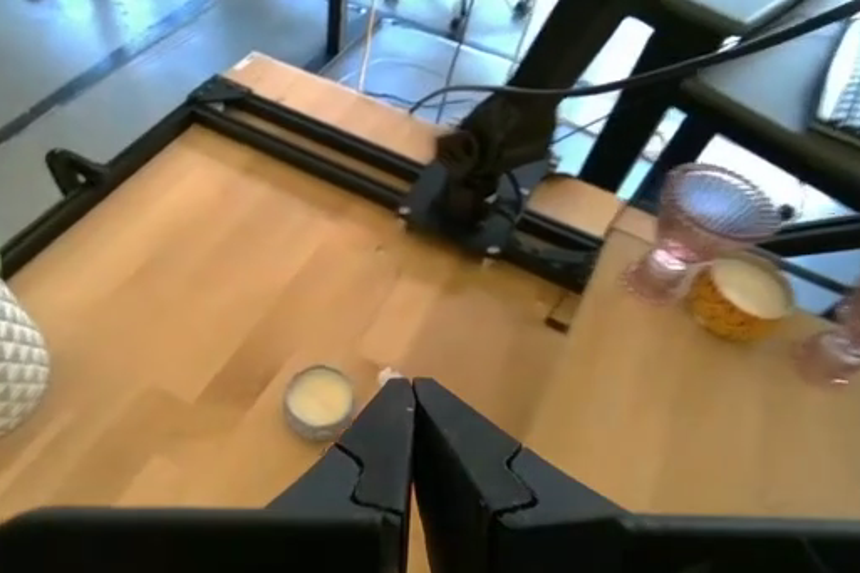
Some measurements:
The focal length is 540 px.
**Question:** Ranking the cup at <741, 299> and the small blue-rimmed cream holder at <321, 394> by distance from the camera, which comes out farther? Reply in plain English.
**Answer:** The small blue-rimmed cream holder lies farther out.

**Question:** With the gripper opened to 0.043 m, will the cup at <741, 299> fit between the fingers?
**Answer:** No

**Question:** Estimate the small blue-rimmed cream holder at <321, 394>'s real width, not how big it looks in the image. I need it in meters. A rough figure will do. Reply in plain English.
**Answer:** The small blue-rimmed cream holder at <321, 394>: about 0.06 m.

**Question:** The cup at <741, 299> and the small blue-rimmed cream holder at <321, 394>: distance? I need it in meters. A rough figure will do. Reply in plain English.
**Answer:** They're about 0.32 m apart.

